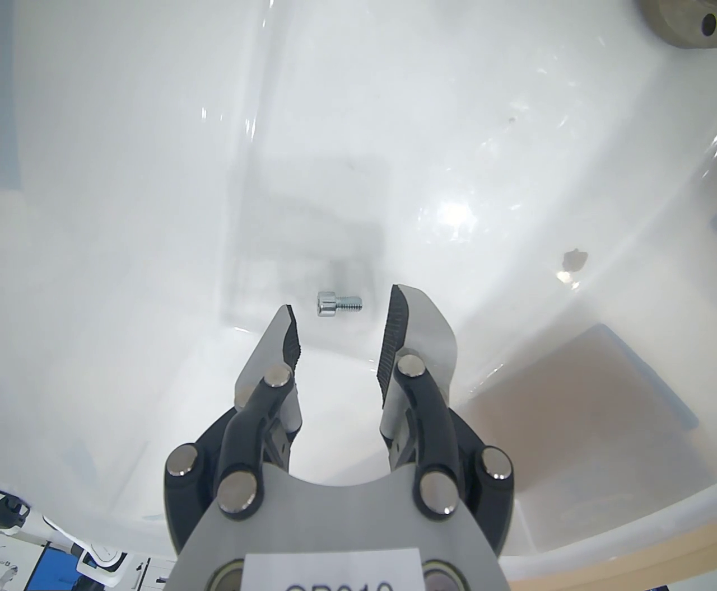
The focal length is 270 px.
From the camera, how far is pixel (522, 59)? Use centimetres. around 8.4 centimetres
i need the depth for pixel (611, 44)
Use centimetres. around 7.7 centimetres
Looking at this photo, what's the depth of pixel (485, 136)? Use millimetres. around 100 millimetres
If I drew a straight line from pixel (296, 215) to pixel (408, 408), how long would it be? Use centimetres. around 9.1 centimetres
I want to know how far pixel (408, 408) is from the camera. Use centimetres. around 7.8 centimetres
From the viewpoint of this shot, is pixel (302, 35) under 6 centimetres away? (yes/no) no
